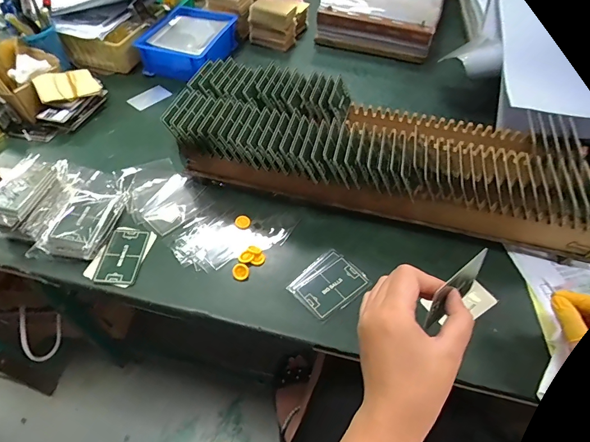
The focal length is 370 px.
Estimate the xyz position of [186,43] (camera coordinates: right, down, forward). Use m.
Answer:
(-0.257, -0.417, 0.848)

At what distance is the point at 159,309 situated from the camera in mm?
448

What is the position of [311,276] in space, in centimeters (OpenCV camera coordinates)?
(2.0, 7.2, 47.8)

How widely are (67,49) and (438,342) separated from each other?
2.742 ft

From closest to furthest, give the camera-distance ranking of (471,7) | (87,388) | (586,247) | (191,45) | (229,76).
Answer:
(586,247) → (229,76) → (471,7) → (191,45) → (87,388)

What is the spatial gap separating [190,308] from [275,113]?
11.11 inches

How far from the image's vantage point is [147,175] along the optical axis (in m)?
0.554

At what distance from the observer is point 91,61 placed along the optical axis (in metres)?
0.725

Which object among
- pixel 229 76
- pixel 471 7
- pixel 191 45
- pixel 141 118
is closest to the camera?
pixel 229 76

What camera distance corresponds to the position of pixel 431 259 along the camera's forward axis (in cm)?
50.1

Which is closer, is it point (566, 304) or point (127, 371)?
point (566, 304)

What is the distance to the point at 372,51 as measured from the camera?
813mm

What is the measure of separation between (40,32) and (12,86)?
0.112 metres

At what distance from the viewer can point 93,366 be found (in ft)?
3.500

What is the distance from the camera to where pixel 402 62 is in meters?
0.806

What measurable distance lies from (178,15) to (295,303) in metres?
0.687

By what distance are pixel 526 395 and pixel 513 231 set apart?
0.199 m

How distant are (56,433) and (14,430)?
0.118m

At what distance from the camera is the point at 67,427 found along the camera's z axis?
99.2cm

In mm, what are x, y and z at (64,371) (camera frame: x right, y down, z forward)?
(-675, 440, 1044)

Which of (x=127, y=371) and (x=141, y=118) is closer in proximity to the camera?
(x=141, y=118)

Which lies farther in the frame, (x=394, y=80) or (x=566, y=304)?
(x=394, y=80)

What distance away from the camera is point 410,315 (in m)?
0.274
